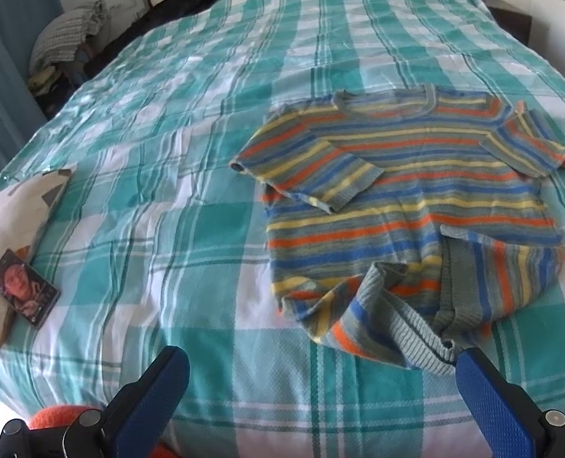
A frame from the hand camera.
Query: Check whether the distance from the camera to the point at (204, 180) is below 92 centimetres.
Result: yes
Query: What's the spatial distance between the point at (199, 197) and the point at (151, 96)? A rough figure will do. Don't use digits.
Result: forty-eight centimetres
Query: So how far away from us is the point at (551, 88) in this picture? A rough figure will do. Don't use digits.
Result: forty-four centimetres
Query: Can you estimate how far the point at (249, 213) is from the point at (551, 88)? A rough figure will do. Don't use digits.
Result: sixty-six centimetres
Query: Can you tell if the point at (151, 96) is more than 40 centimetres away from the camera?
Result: yes
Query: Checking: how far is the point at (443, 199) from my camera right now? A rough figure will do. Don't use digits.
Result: thirty-two centimetres
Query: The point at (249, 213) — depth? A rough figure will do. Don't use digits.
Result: thirty-nine centimetres
